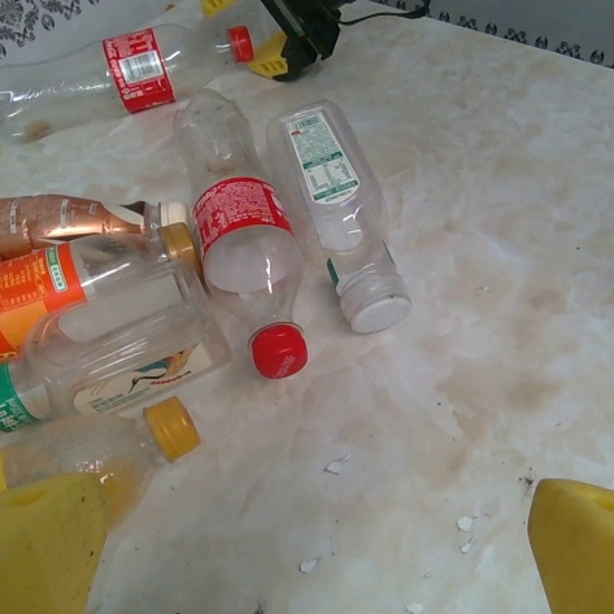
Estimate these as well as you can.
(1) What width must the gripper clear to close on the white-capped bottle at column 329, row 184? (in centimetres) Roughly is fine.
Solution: 6
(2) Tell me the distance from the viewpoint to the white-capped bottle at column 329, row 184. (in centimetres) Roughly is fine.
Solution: 32
